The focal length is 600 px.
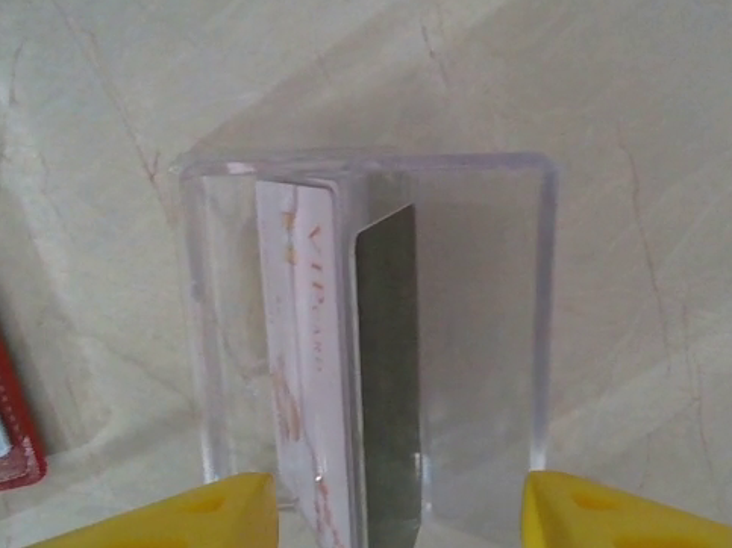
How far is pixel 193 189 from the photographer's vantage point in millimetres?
160

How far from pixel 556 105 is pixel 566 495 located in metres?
0.108

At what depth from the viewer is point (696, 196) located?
15.7cm

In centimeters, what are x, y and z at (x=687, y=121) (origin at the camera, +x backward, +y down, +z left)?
(-15.4, -4.0, -8.5)

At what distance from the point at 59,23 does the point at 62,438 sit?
11.4 cm

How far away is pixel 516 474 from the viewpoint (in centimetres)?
17.5

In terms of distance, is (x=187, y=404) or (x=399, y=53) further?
(x=187, y=404)

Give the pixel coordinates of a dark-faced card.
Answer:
(385, 400)

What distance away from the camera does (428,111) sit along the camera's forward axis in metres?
0.155

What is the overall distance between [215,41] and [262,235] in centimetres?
5.1

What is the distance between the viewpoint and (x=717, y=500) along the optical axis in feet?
0.577

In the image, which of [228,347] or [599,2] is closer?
[599,2]

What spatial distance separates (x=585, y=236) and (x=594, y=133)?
2.7 centimetres

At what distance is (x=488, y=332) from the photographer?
6.55 inches

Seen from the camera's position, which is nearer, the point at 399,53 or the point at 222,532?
the point at 222,532

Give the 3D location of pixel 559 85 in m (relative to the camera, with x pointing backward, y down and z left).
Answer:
(-0.153, -0.049, -0.050)

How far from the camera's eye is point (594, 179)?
0.157 m

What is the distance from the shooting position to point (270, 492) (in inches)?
3.51
